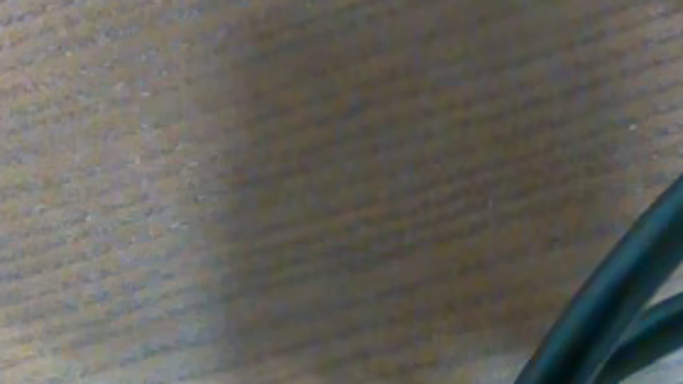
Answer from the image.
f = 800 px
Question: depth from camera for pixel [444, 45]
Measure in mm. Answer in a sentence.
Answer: I'd estimate 132 mm.

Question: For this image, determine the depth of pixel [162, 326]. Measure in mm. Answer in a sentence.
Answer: That's 142 mm.

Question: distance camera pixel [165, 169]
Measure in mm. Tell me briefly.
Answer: Around 141 mm.

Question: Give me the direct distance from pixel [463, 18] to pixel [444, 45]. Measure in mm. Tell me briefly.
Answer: Roughly 5 mm.

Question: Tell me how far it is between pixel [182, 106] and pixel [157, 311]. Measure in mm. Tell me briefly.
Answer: About 36 mm.

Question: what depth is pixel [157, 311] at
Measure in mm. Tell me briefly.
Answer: 142 mm.

